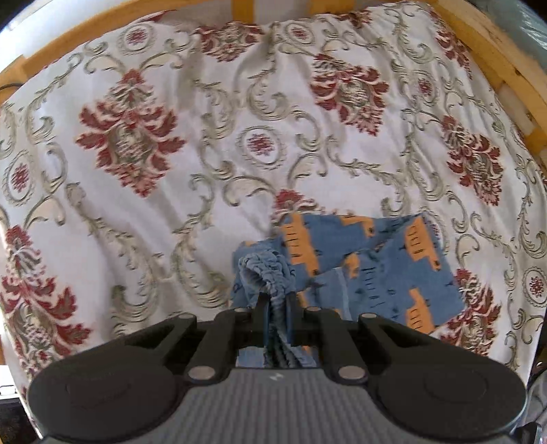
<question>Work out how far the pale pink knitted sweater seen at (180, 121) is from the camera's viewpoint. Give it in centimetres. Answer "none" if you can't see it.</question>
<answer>none</answer>
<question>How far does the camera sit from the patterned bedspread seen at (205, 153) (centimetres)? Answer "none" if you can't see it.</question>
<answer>I'd estimate 34.7 centimeters.</answer>
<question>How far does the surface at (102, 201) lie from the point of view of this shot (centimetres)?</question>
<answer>25.6 centimeters.</answer>
